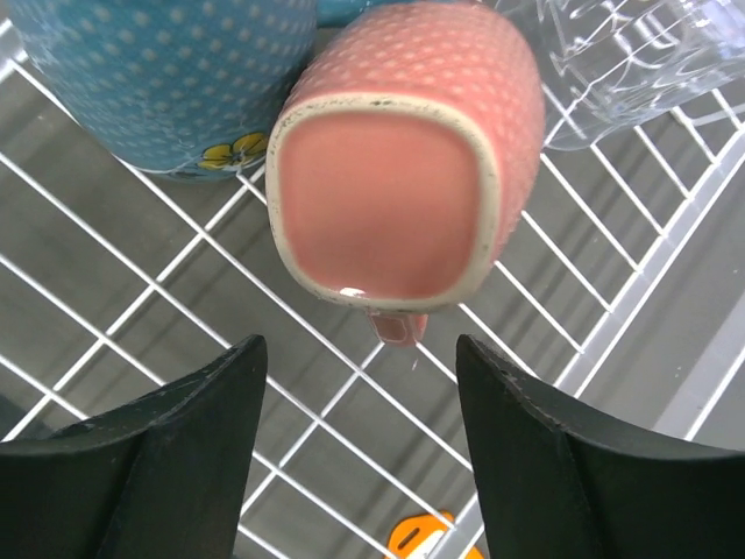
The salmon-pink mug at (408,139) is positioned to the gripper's right.
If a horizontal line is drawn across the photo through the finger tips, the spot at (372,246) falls above it.
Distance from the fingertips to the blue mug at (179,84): 9.0 centimeters.
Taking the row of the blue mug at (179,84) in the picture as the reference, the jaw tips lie below it.
